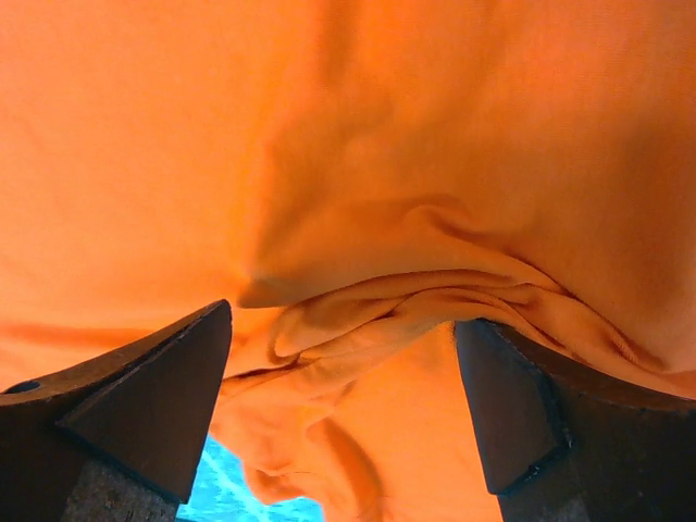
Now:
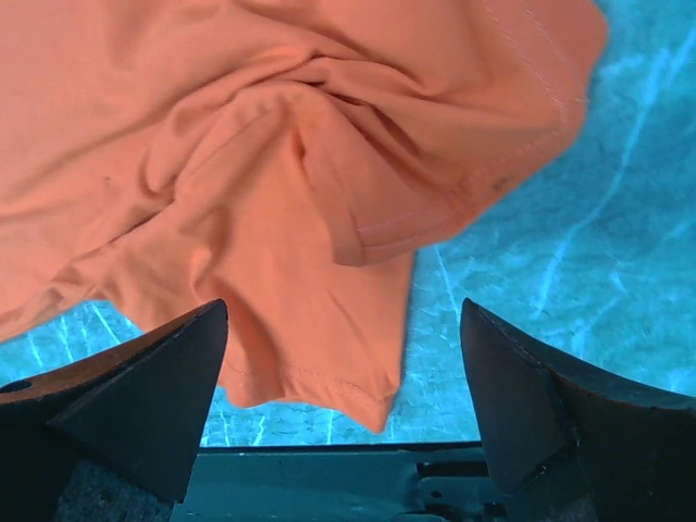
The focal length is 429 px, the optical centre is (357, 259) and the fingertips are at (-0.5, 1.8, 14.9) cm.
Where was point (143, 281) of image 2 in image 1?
[249, 424]
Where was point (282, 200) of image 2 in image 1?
[421, 370]
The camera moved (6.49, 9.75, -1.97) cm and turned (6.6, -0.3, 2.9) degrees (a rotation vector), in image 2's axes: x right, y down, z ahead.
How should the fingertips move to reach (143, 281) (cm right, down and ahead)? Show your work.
Match in image 1: (249, 424)
Lens distortion: small
Without the rotation = (249, 424) rotated by (-6.6, 0.3, -2.9) degrees = (256, 489)
Parallax in y = 489 − 281 = 208 px
Pixels from centre = 489 − 259 = 230 px
Depth = (focal length × move down − pixels from centre × move ahead) ÷ parallax = (429 × 9.75 − 230 × (-1.97)) ÷ 208 = (4182.75 − (-453.1)) ÷ 208 = 4635.85 ÷ 208 = 22.3 cm
Right of the camera = (x − centre x) × depth ÷ focal length = (143 − 357) × 22.3 ÷ 429 = -11.1 cm
Down from the camera = (y − centre y) × depth ÷ focal length = (281 − 259) × 22.3 ÷ 429 = 1.1 cm
Offset = (right, down, depth) − fingertips = (-11.1, 1.1, 22.3) − (-0.5, 1.8, 14.9) = (-10.6, -0.7, 7.4) cm
Would closing now pinch that exact spot? no
